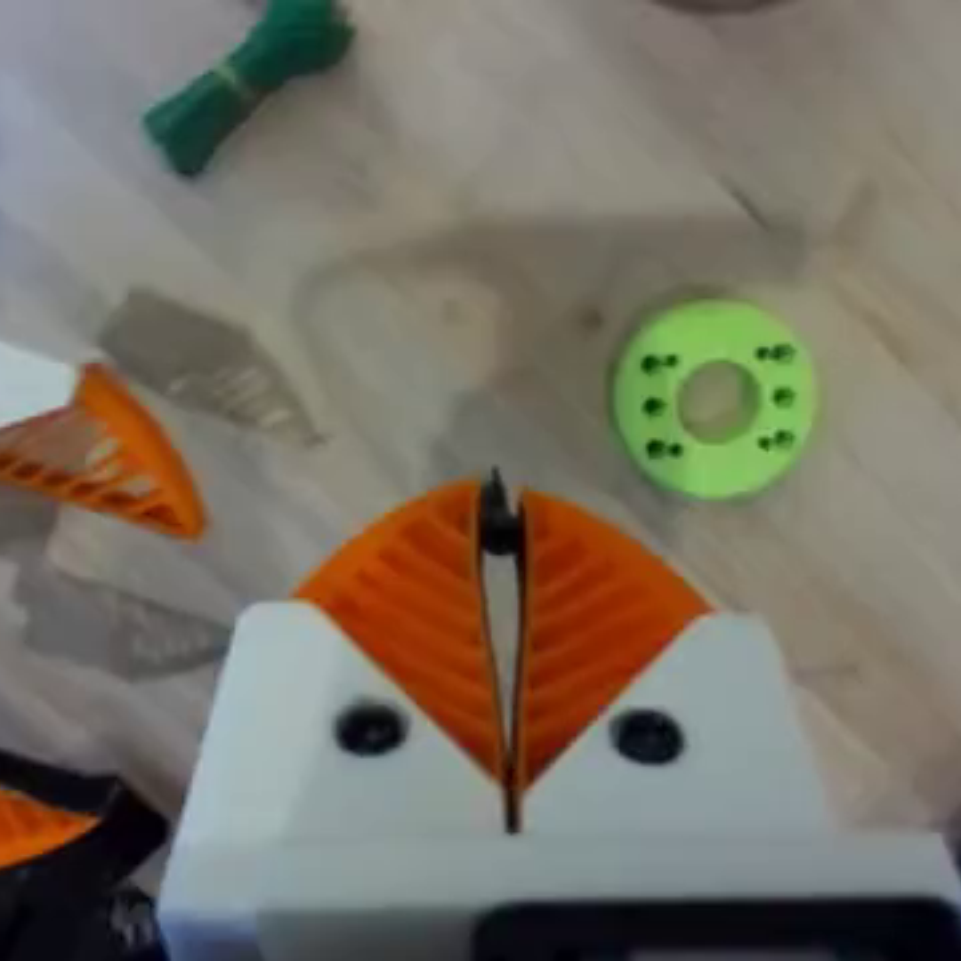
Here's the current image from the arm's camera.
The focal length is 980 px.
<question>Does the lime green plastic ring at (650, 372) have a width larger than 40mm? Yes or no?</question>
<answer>Yes</answer>
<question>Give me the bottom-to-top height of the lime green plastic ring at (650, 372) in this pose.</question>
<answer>Around 21mm</answer>
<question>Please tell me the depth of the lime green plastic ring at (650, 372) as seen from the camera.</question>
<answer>Around 436mm</answer>
